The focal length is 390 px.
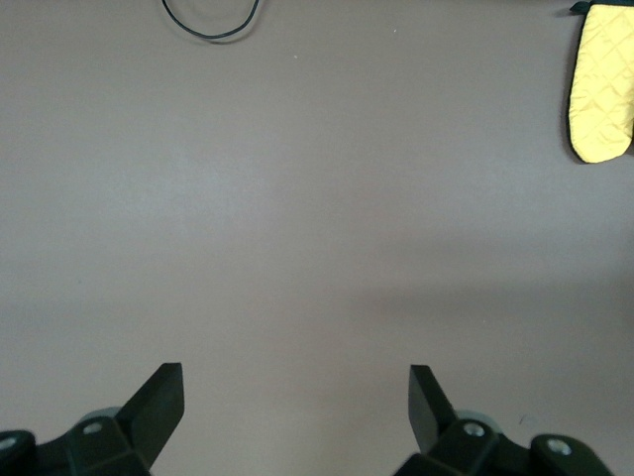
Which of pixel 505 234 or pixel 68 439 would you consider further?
pixel 505 234

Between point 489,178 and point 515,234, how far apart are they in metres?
0.098

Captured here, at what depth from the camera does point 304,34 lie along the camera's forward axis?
57.8 cm

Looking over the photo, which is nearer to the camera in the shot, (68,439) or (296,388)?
(68,439)

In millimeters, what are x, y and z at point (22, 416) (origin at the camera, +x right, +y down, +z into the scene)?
(-486, 283, 622)

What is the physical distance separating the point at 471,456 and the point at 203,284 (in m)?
0.558

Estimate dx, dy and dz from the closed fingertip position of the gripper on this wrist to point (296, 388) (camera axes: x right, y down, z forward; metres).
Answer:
(-0.028, 0.174, 0.456)

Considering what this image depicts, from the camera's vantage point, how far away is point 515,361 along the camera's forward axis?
2.027ft

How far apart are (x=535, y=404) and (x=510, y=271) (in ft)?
0.740

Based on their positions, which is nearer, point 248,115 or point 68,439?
point 68,439

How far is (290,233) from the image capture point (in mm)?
600

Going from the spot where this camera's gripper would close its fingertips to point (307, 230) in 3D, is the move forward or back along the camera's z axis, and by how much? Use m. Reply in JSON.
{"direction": "forward", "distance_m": 0.436}

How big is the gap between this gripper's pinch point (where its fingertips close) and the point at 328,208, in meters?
0.449

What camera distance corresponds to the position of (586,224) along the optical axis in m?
0.601

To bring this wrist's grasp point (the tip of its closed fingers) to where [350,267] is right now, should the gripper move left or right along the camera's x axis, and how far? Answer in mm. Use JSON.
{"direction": "right", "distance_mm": 57}

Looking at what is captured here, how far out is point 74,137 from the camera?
0.588 m

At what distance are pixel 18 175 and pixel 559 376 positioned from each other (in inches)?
36.17

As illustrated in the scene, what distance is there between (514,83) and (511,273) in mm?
293

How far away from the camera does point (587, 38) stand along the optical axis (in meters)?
0.568

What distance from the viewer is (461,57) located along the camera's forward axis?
581 millimetres

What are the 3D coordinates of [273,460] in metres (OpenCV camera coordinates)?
(-0.076, 0.360, 0.630)

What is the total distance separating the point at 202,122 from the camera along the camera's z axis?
0.587 m

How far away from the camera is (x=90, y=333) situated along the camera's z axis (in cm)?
61.2

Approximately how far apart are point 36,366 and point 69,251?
0.198m

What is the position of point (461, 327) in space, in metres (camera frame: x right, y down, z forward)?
(0.226, 0.137, 0.613)
